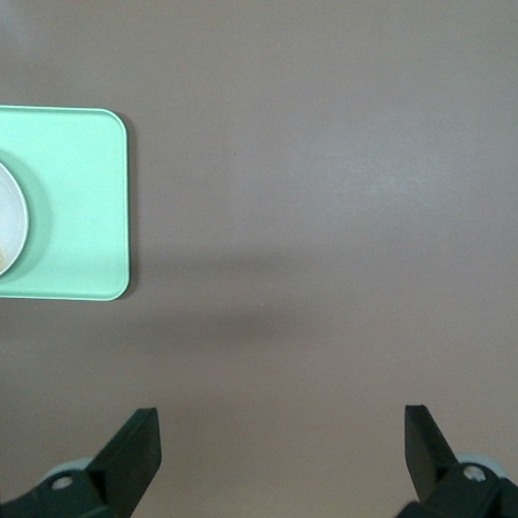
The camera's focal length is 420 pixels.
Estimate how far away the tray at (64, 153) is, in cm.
58.8
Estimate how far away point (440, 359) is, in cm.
61.4
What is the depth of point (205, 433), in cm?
62.7
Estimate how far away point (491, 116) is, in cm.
57.2
